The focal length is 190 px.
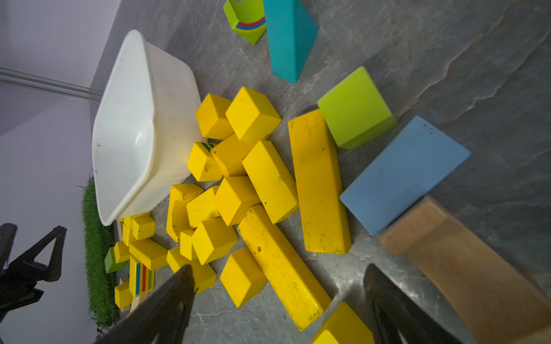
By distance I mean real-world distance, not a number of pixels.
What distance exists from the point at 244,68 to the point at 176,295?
7.35 inches

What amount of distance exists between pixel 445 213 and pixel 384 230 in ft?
0.110

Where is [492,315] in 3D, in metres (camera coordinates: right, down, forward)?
(0.090, 0.058, 0.080)

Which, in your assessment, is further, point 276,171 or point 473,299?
point 276,171

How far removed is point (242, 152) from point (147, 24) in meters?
0.358

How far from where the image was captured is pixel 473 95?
98mm

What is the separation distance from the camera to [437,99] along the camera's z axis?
0.106 metres

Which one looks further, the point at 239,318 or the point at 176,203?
the point at 176,203

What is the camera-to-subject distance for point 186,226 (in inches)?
9.44

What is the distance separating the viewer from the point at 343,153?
0.138 metres

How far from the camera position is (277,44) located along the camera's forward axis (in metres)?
0.149

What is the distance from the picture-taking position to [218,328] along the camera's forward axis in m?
0.224

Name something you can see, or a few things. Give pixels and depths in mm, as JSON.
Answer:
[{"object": "green cube", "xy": [355, 107], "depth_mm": 104}, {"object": "tan block", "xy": [465, 268], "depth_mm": 91}, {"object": "long yellow bar", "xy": [283, 268], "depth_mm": 150}, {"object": "blue block", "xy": [402, 176], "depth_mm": 103}]

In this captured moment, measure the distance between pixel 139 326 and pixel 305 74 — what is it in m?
0.166

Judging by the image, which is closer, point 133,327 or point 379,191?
point 133,327

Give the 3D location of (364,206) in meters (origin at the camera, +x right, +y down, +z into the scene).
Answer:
(0.052, 0.022, 0.115)

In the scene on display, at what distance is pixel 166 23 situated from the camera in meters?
0.309

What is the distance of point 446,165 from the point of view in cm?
9.2
